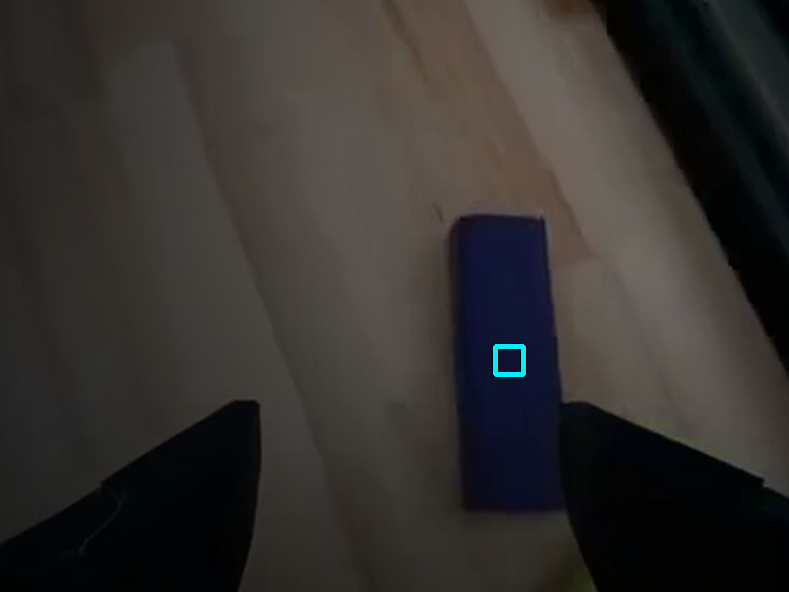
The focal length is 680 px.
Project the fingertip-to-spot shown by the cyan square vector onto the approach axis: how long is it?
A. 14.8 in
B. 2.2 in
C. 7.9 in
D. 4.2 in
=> B
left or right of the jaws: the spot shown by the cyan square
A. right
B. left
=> A
